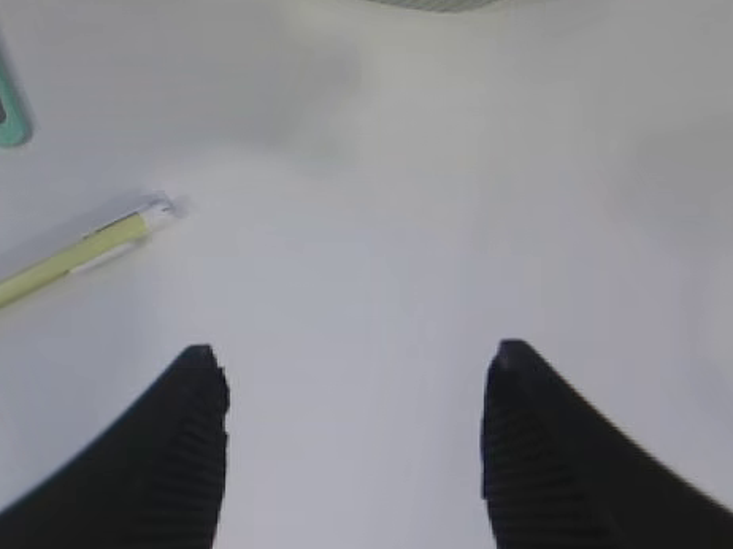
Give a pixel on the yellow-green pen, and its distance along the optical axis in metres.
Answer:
(24, 281), 0.312 metres

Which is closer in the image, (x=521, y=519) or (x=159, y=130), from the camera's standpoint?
(x=521, y=519)

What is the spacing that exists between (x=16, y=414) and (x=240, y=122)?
151 millimetres

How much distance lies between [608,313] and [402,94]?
0.461 feet

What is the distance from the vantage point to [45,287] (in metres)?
0.324

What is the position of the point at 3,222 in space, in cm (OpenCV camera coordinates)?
(-14.9, -2.1, 32.1)

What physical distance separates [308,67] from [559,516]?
28.6cm

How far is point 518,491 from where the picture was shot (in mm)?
104

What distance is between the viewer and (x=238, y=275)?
33.9cm

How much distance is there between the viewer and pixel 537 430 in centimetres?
9.4

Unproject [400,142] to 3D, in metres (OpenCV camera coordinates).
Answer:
(0.016, -0.060, 0.351)

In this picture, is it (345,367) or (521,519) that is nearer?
(521,519)

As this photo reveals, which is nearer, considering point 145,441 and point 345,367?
point 145,441

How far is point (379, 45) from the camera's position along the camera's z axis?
0.348 meters

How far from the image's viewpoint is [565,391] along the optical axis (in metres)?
0.101

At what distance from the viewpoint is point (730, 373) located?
0.381m

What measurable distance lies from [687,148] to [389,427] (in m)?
0.195

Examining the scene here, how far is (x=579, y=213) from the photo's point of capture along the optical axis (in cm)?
36.7
